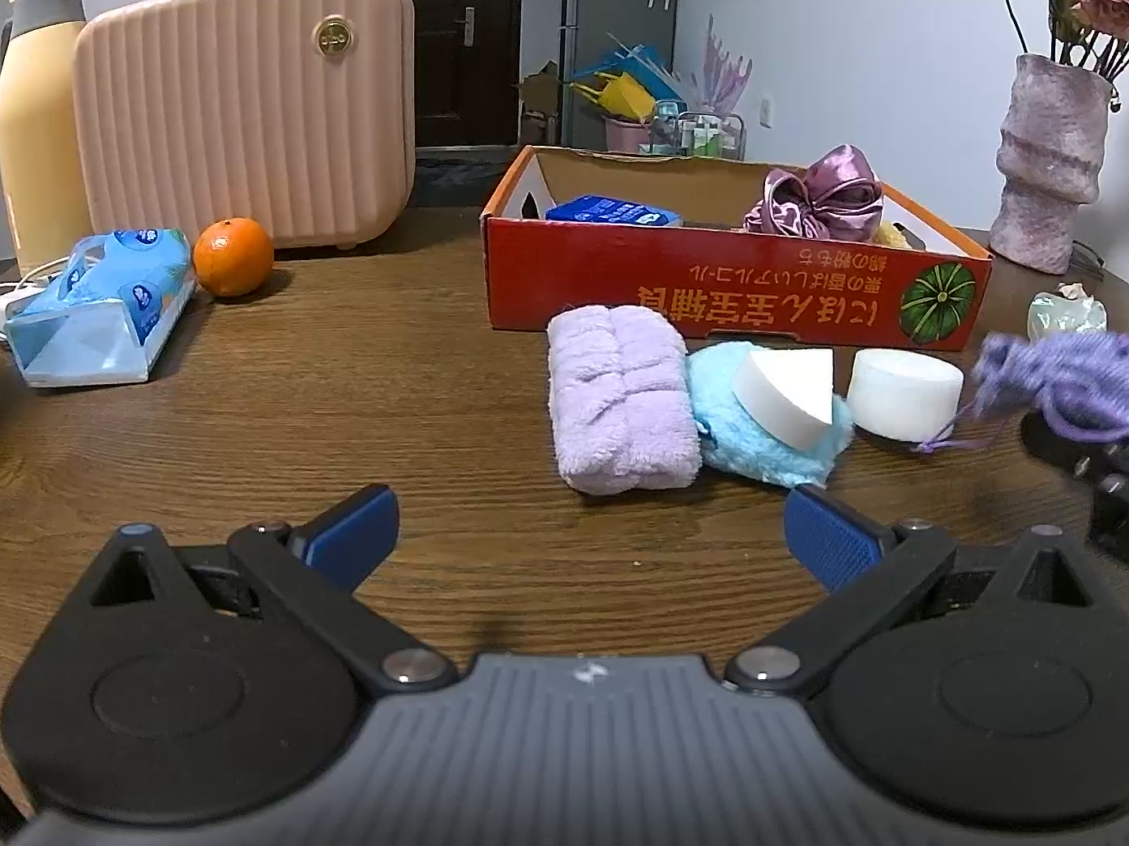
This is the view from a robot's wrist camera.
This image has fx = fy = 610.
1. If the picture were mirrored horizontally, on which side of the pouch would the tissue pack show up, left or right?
right
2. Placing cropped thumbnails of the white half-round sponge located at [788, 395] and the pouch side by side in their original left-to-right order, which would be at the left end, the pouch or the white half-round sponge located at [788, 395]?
the white half-round sponge
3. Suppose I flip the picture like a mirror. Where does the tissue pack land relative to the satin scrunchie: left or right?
right
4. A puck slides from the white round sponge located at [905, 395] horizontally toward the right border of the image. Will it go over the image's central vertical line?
no
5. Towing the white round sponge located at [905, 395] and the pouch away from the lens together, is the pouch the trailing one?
yes
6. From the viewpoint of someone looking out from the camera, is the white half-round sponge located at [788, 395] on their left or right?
right
